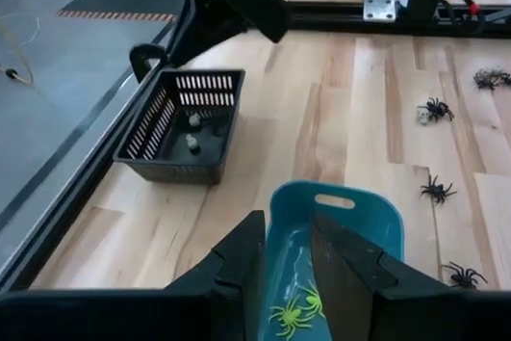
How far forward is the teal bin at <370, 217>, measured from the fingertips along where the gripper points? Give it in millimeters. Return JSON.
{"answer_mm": 134}
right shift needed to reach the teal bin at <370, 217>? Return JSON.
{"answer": true}
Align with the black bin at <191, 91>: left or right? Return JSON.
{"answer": "left"}
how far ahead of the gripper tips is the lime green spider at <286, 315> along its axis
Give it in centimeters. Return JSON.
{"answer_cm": 10}
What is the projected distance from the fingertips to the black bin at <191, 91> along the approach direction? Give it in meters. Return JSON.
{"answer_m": 0.32}
